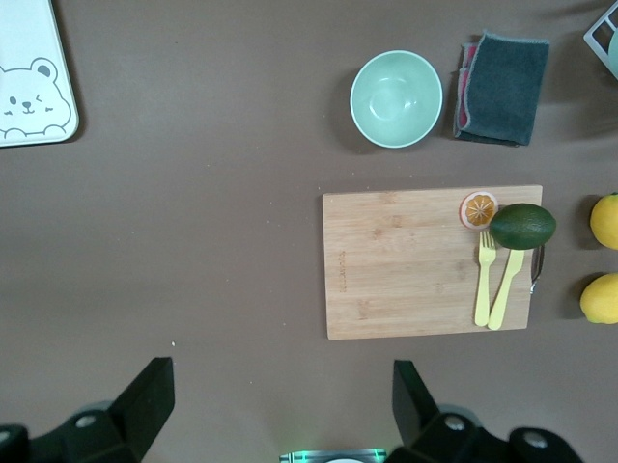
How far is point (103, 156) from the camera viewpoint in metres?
0.547

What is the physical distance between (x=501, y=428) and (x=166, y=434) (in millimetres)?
603

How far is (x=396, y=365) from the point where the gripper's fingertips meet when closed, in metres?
0.050

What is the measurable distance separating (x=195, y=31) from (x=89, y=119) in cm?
19.8

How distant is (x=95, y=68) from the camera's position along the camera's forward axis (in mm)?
518

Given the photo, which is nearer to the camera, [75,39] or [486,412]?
[75,39]

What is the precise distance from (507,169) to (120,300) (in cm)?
63.8

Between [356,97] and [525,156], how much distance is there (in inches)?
10.71

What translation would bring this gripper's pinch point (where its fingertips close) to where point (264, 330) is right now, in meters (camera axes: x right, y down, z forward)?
(-0.067, 0.101, 0.452)

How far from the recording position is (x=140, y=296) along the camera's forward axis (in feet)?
1.965

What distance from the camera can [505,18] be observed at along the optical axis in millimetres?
508

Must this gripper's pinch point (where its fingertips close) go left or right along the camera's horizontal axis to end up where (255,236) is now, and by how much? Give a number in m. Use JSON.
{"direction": "left", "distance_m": 0.075}

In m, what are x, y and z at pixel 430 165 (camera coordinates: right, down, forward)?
(0.176, -0.101, 0.554)

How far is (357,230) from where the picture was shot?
0.563 m

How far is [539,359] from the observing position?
63.3 centimetres

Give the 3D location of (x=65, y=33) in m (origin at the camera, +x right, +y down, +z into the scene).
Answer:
(-0.337, -0.274, 0.507)

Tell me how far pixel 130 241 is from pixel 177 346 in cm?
19.1

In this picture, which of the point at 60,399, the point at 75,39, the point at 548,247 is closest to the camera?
the point at 75,39

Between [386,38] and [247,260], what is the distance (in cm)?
38.1

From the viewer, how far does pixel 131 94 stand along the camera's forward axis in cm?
52.6

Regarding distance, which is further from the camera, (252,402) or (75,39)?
(252,402)

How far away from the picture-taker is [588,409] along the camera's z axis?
0.659 metres

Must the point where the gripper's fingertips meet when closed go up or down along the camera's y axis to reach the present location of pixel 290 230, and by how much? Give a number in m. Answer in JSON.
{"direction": "up", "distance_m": 0.065}

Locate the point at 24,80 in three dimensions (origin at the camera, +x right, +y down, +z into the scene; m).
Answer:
(-0.400, -0.213, 0.517)

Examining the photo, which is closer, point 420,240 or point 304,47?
point 304,47

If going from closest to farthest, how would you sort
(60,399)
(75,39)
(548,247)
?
(75,39) < (548,247) < (60,399)

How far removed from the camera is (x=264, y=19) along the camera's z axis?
0.506 meters
